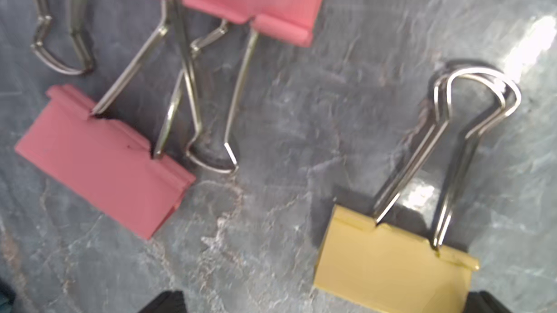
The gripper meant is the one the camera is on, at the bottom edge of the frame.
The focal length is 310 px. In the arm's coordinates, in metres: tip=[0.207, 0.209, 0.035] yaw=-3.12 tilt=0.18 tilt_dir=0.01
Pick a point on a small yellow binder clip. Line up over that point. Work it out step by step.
Small yellow binder clip: pixel (393, 271)
Where the gripper would land: (326, 294)
Offset right in the picture ≈ 0.021 m
Offset up in the picture ≈ 0.009 m
Picture right, in the arm's axes = (cos(yaw), sin(yaw)) = (cos(-3.12), sin(-3.12)) = (-1.000, -0.022)
Picture up, in the arm's axes = (-sin(yaw), cos(yaw)) = (0.022, -1.000)
Move = offset right × picture right + offset up × picture up = 0.021 × (-1.000, -0.022) + 0.009 × (0.022, -1.000) = (-0.021, -0.009) m
New position = tip + move = (0.207, 0.209) + (-0.021, -0.009) = (0.186, 0.200) m
Length of the move = √((-0.021)² + (-0.009)²) = 0.023 m
Already lined up (within 0.02 m)? 0.023 ≥ 0.02, so no
